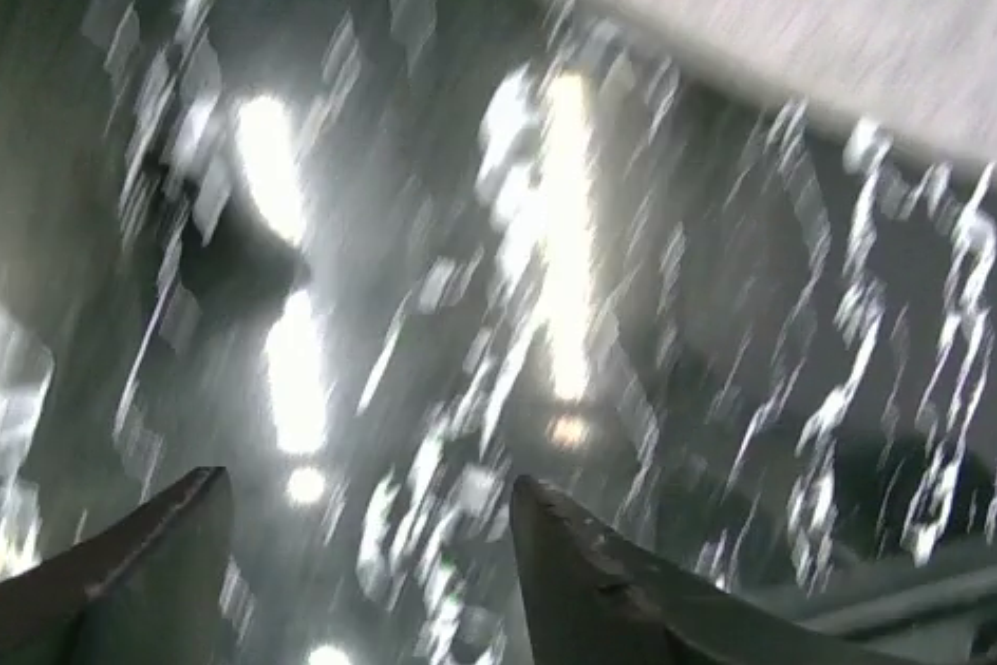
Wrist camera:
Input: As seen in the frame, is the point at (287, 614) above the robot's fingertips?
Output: no
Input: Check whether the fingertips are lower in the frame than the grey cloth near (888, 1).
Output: yes
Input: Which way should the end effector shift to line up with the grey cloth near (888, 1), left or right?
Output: right
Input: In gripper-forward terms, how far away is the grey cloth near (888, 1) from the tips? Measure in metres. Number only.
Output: 0.169
